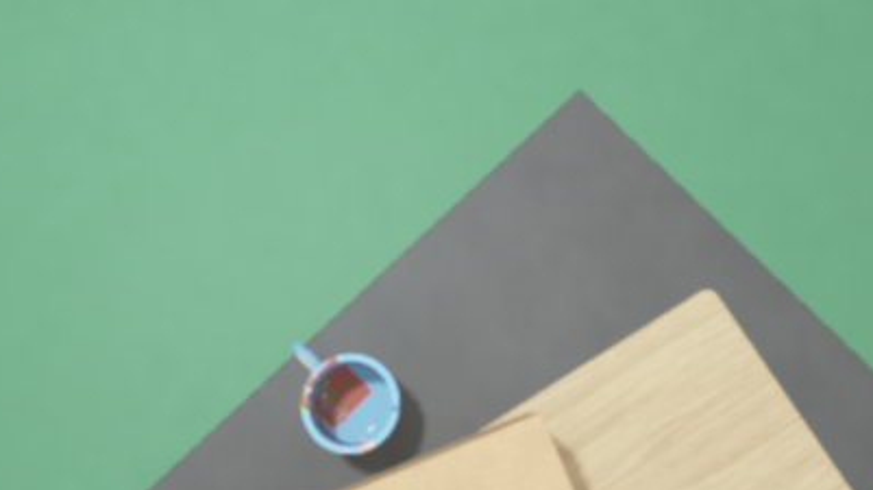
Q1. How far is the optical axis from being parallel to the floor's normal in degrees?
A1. 11

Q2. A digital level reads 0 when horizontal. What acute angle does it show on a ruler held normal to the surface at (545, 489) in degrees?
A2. 90

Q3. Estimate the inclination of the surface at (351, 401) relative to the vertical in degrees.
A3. 90

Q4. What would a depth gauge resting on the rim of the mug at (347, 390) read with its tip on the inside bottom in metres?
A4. 0.060

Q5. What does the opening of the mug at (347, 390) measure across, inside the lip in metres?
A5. 0.068

